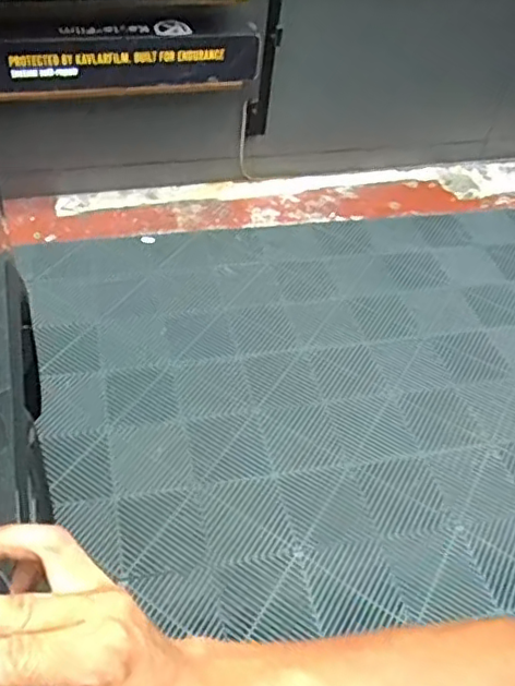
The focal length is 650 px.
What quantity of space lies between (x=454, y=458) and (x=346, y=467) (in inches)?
11.35

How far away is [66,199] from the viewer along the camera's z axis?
7.279 feet

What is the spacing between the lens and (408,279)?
2.172 m

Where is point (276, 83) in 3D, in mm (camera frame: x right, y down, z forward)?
(64, -857, 2096)

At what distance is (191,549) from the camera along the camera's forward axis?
1511 millimetres

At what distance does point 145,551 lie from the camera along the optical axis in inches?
58.53

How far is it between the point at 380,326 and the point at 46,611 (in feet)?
5.980

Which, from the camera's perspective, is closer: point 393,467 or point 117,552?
point 117,552

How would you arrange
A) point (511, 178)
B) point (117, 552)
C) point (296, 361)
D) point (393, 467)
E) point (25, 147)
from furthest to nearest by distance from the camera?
1. point (511, 178)
2. point (25, 147)
3. point (296, 361)
4. point (393, 467)
5. point (117, 552)

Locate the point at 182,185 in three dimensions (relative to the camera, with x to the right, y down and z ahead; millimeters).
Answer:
(-279, -588, 2382)

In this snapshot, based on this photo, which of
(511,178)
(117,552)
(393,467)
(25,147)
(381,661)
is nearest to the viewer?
(381,661)

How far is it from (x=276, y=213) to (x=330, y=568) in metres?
1.245

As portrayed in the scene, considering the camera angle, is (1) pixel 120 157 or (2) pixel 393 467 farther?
(1) pixel 120 157

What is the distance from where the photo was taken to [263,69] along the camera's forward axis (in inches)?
78.32

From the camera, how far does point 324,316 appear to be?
2069 millimetres

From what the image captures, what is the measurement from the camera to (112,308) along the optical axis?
190.8cm

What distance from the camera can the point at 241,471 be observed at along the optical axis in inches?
64.38

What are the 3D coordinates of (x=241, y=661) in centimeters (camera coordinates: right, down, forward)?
(-1.0, 17.7, 38.2)

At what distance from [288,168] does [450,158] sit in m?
0.652

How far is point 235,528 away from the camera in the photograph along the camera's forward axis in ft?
5.098

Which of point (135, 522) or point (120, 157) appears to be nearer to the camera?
point (135, 522)

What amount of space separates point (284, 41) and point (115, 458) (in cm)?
133.5

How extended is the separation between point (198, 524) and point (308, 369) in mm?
568
